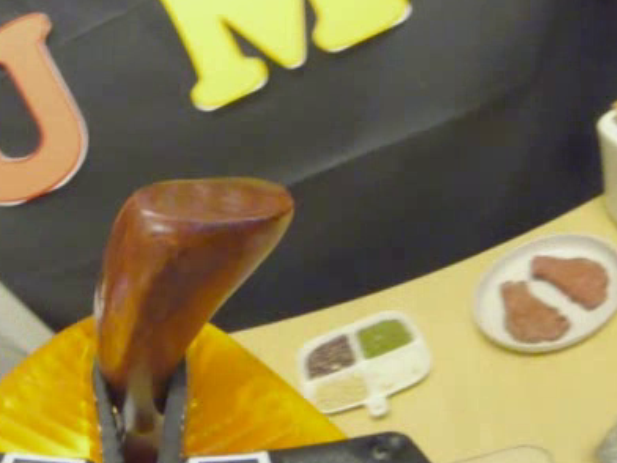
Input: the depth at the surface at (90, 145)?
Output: approximately 72.1 centimetres
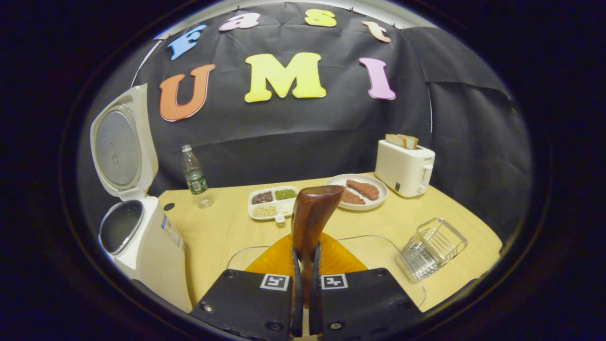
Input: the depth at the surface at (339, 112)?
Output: approximately 63.2 centimetres
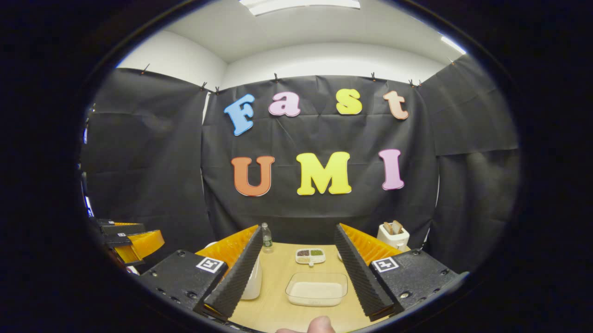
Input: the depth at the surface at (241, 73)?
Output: approximately 138.3 centimetres
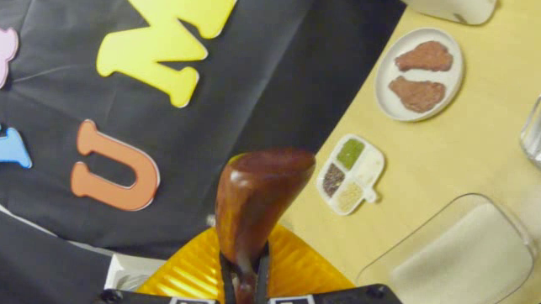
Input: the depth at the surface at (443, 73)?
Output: approximately 40.4 centimetres
